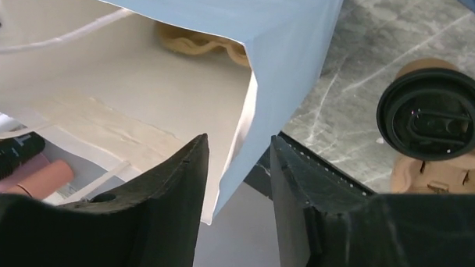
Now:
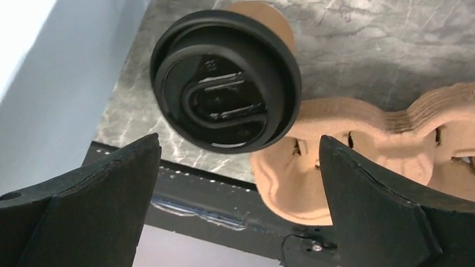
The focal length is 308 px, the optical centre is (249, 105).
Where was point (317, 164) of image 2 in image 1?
[431, 184]
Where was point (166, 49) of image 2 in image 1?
[415, 83]
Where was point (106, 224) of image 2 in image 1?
on the gripper
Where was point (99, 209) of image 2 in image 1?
on the gripper
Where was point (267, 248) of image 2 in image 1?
hidden
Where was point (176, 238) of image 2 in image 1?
[266, 203]
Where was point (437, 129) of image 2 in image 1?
out of view
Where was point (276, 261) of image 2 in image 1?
hidden
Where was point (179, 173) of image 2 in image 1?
[302, 154]
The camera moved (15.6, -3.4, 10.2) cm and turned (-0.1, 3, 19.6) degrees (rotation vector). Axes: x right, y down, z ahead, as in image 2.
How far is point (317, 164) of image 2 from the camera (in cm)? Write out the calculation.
In image 1: (431, 184)
Lens distortion: small
Without the rotation = (431, 184) rotated by (0.1, -3, -19.6) degrees = (425, 120)
Parallax in x = 425 − 317 = 108 px
Pixels from centre = 425 − 249 = 176 px
Depth = (focal length × move right − pixels from centre × move ahead) ÷ parallax = (308 × 15.6 − 176 × 10.2) ÷ 108 = (4804.8 − 1795.2) ÷ 108 = 3009.6 ÷ 108 = 27.9 cm
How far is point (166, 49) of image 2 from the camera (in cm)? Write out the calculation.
In image 1: (415, 83)
Lens distortion: small
Without the rotation = (415, 83) rotated by (0.1, -3, -19.6) degrees = (379, 33)
Parallax in x = 379 − 166 = 213 px
Pixels from centre = 379 − 249 = 130 px
Depth = (focal length × move right − pixels from centre × move ahead) ÷ parallax = (308 × 15.6 − 130 × 10.2) ÷ 213 = (4804.8 − 1326) ÷ 213 = 3478.8 ÷ 213 = 16.3 cm
